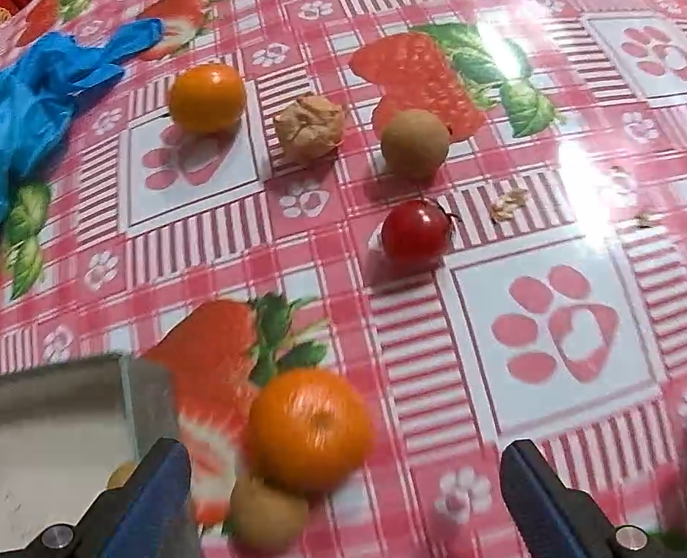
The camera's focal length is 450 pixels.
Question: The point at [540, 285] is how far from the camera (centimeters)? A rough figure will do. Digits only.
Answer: 15

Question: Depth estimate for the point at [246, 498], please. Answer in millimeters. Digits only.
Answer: 125

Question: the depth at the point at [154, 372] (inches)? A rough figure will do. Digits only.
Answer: 6

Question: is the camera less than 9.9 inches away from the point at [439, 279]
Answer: Yes

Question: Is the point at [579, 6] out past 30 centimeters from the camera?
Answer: No

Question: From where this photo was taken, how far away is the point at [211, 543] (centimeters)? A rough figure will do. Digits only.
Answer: 14

